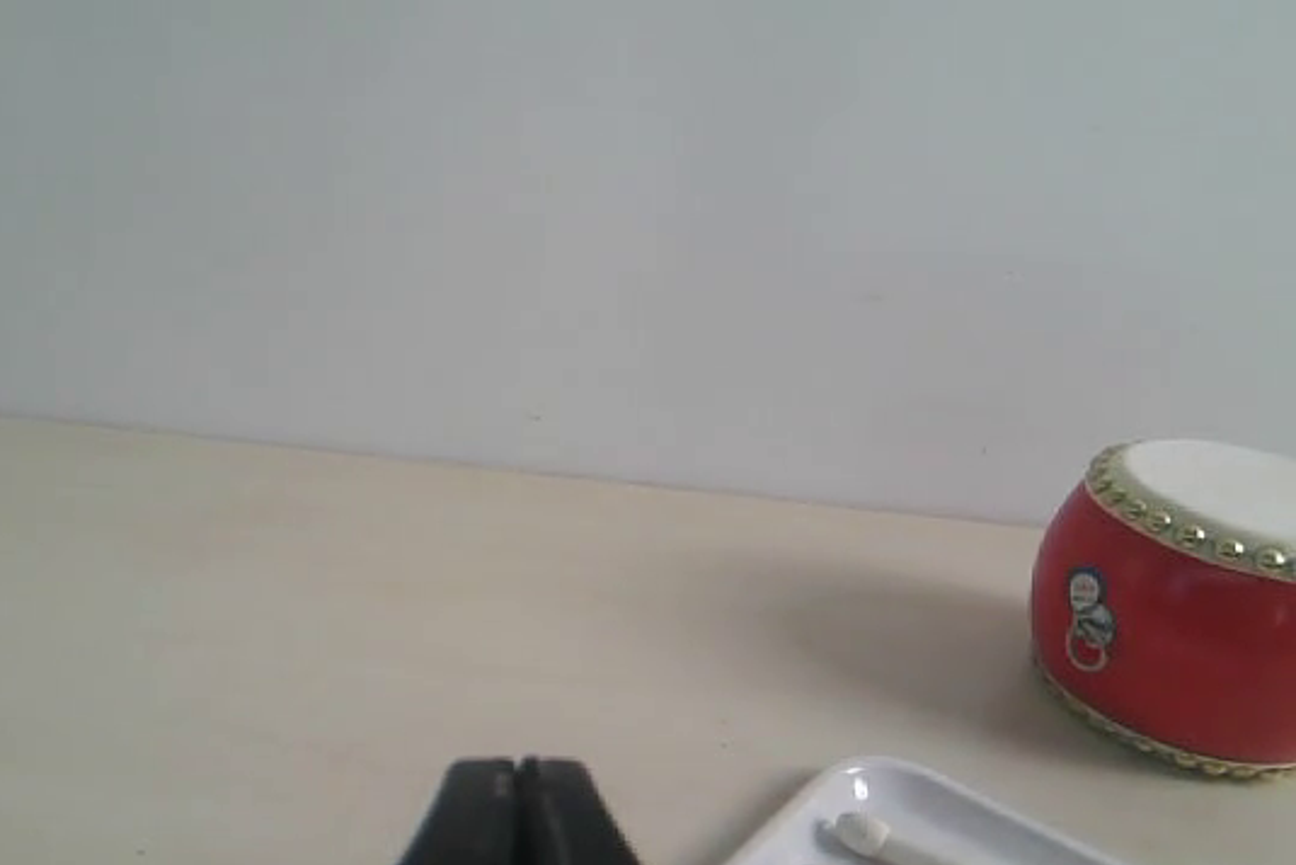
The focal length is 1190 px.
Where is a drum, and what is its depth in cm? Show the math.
Location: (1176, 606)
Endpoints: (1162, 442), (1162, 757)
Size in the image = 757 - 442 = 315 px
Real size: about 13.4 cm
Depth = focal length * real size / size in the image = 1190 * 13.4 / 315 = 50.6 cm
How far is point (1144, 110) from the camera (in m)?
0.584
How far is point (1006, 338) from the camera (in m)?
0.644
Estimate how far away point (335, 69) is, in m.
0.606
